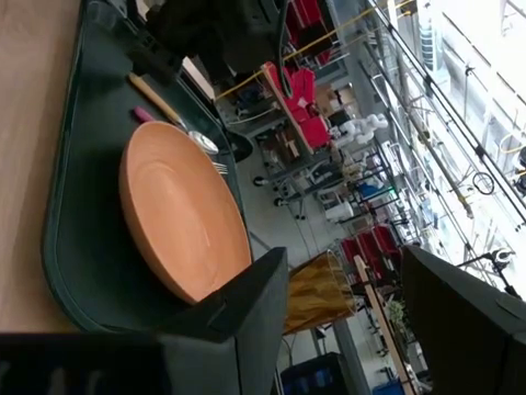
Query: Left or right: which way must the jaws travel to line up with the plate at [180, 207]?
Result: Left
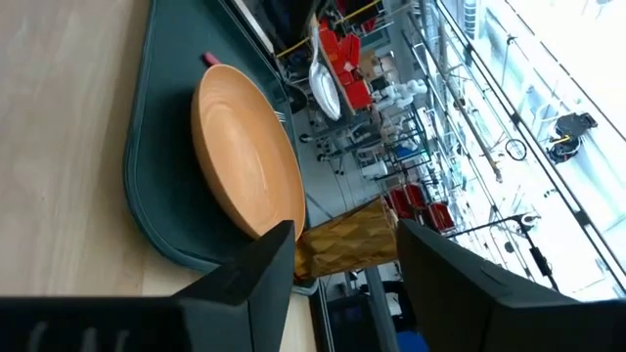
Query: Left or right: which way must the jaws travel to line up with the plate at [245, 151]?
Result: Left
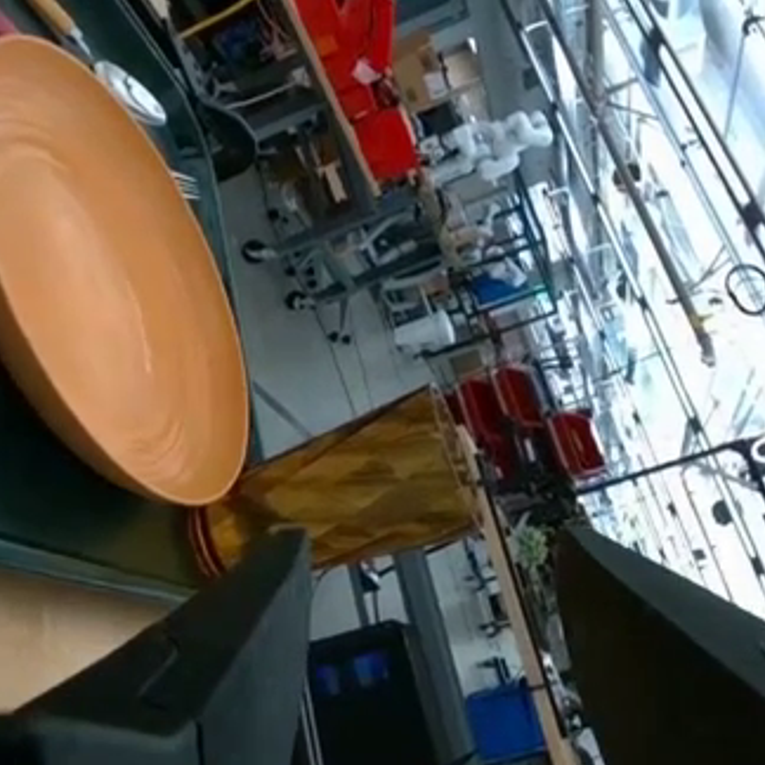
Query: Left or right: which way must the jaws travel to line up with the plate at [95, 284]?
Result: Left
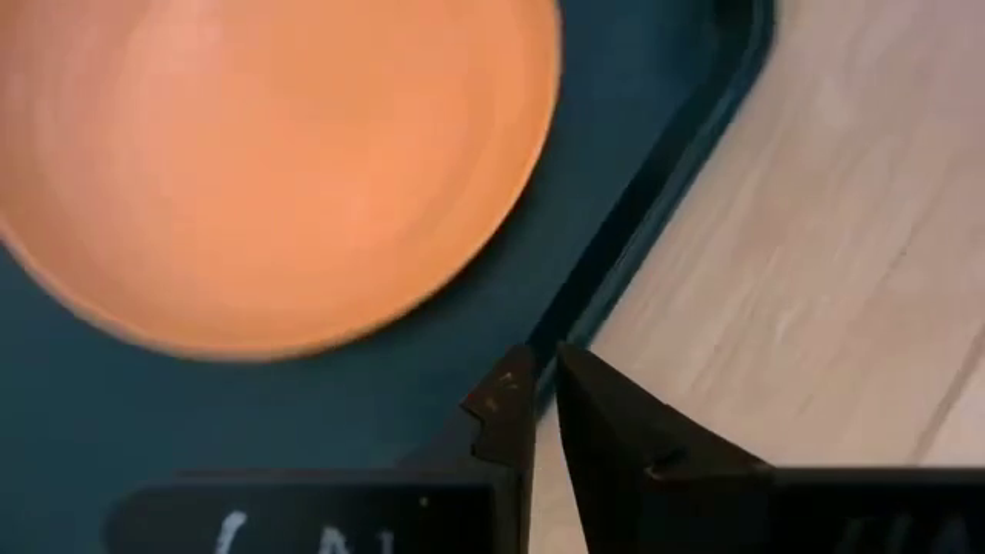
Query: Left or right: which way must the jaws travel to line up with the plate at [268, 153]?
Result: Left
